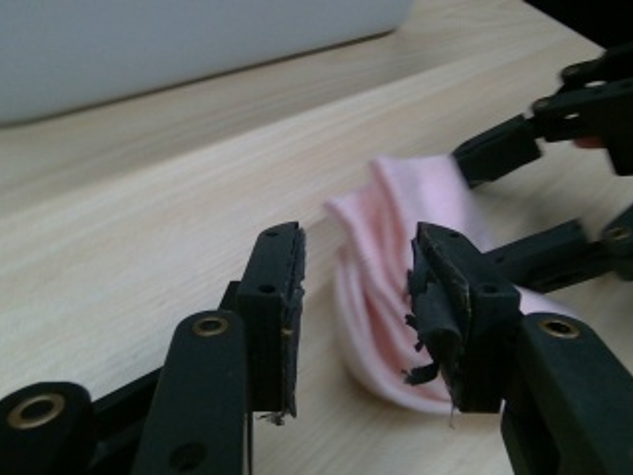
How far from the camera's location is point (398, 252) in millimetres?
149

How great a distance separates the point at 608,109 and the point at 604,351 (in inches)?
5.91

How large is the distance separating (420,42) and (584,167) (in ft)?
0.485

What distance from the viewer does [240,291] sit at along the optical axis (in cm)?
7.6

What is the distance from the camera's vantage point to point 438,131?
25.2 centimetres

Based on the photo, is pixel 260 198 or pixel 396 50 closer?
pixel 260 198

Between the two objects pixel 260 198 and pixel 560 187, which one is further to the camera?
pixel 560 187

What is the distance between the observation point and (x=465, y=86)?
0.974 ft

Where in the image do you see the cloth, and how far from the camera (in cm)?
[376,297], 13.5 cm

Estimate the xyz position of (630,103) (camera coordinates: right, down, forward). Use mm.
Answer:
(124, -53, 167)

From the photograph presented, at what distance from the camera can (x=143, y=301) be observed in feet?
0.476

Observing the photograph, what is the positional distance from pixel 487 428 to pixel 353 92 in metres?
0.192

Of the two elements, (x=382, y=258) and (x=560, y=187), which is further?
(x=560, y=187)

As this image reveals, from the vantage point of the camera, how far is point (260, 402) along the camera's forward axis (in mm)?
78

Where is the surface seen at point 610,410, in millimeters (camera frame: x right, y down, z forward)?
(37, 22, 53)

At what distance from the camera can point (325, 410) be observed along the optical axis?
137 millimetres

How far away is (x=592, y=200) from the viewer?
9.69 inches

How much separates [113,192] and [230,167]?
0.163 feet
